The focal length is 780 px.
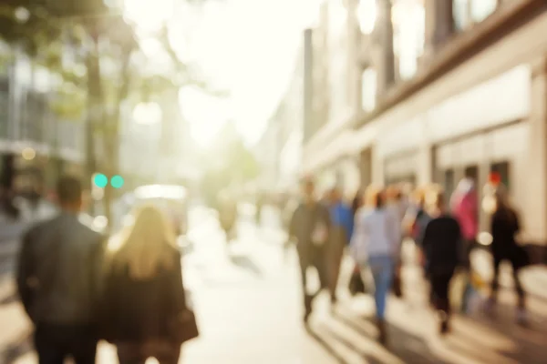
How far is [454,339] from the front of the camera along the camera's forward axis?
9.03 meters

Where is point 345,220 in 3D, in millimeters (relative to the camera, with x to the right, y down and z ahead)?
(1195, 639, 12789)

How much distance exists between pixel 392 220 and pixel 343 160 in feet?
112

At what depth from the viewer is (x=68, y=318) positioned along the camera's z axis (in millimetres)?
4613

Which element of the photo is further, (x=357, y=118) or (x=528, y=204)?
(x=357, y=118)

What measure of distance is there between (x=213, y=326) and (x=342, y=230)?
2.72 meters

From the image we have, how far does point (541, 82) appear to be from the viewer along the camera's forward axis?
1459cm

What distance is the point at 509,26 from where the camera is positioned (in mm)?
15766

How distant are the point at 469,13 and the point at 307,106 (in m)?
49.1

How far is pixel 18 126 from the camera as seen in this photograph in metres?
63.0

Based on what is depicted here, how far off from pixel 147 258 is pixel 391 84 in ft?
83.4

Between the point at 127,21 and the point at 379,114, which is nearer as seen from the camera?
the point at 127,21

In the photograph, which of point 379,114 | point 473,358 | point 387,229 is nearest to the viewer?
point 473,358

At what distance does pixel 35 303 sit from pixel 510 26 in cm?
1325

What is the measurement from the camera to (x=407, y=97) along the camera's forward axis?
25.8 meters

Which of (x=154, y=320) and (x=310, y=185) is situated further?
(x=310, y=185)

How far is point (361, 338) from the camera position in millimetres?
9234

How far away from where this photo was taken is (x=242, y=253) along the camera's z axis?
938 inches

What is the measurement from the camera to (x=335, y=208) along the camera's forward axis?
12.8 meters

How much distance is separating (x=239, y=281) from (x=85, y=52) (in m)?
9.95

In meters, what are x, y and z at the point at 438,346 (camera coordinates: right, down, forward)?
(1.85, 1.84, 8.67)

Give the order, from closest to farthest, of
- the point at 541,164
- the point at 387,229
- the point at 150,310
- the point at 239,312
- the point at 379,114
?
the point at 150,310 → the point at 387,229 → the point at 239,312 → the point at 541,164 → the point at 379,114

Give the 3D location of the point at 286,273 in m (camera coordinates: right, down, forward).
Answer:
(0.30, 2.08, 17.61)
